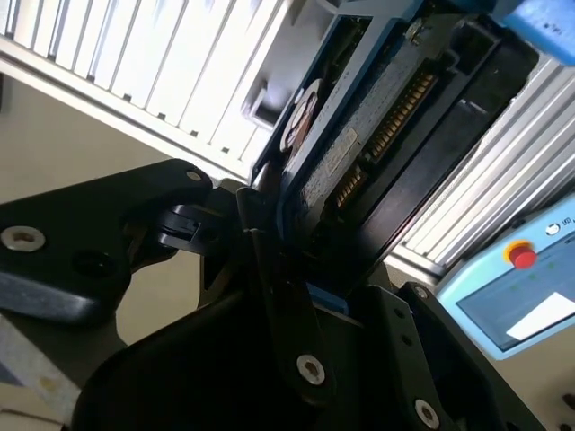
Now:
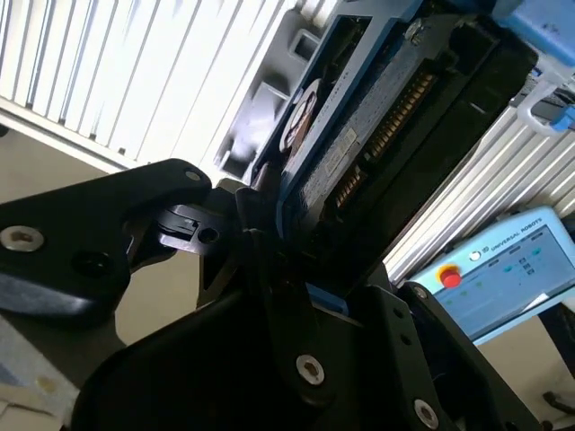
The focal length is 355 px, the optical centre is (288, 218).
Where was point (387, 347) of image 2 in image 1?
on the gripper
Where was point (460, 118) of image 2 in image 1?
moved
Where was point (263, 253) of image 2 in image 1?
on the gripper
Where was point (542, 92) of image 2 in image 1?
out of view
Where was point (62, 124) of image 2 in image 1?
[52, 61]
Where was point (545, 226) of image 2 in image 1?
out of view
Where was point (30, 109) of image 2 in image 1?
[10, 39]
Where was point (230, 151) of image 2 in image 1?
[262, 96]
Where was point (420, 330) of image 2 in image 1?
on the gripper
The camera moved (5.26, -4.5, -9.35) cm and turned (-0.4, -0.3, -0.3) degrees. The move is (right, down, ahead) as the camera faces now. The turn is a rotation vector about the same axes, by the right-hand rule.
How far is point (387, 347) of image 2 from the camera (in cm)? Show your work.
Same point in image 1: it moves with the camera, so can't triangulate
Estimated depth ≈ 8.1 cm
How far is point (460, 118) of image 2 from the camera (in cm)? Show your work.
Same point in image 1: it moved, so can't triangulate
Estimated depth ≈ 8.1 cm
